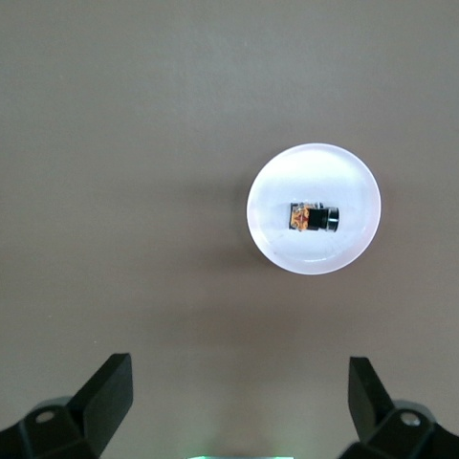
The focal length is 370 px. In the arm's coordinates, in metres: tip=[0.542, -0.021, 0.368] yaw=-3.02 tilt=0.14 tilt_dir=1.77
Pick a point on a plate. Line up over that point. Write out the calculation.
Plate: pixel (311, 172)
Where the gripper would land: (254, 208)
Error right in the picture ≈ 0.078 m
Error up in the picture ≈ 0.048 m
Picture right, in the arm's axes = (cos(yaw), sin(yaw)) = (cos(-3.02), sin(-3.02)) = (-0.993, -0.121)
Picture up, in the arm's axes = (-sin(yaw), cos(yaw)) = (0.121, -0.993)
Move = error right × picture right + error up × picture up = 0.078 × (-0.993, -0.121) + 0.048 × (0.121, -0.993) = (-0.072, -0.057) m
Goal = tip + move = (0.542, -0.021) + (-0.072, -0.057) = (0.470, -0.078) m
Length of the move = √((-0.072)² + (-0.057)²) = 0.092 m
Lined up already (within 0.02 m)? 0.092 ≥ 0.02, so no
